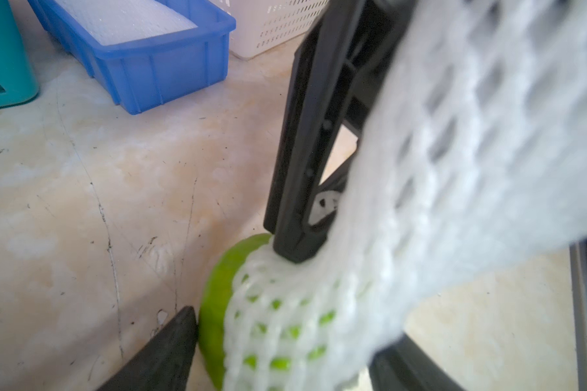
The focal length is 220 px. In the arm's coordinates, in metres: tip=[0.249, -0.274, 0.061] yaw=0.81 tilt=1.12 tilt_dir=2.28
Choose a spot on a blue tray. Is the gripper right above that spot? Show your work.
Blue tray: pixel (149, 71)
Spot straight below the gripper: (262, 333)
Error right in the image ≈ -0.111 m
Error up in the image ≈ 0.177 m
Image right, in the arm's axes = (cos(yaw), sin(yaw)) = (cos(0.81), sin(0.81)) = (0.689, 0.724)
Image up, in the arm's axes = (-sin(yaw), cos(yaw)) = (-0.724, 0.689)
Move = error right * image right + error up * image up = -0.111 * (0.689, 0.724) + 0.177 * (-0.724, 0.689) = (-0.205, 0.042) m
Target = tip + move = (0.249, -0.274) + (-0.205, 0.042) = (0.044, -0.232) m
Length of the move = sqrt((-0.205)^2 + 0.042^2) = 0.209 m
Lined up (within 0.02 m)? 0.209 >= 0.02, so no
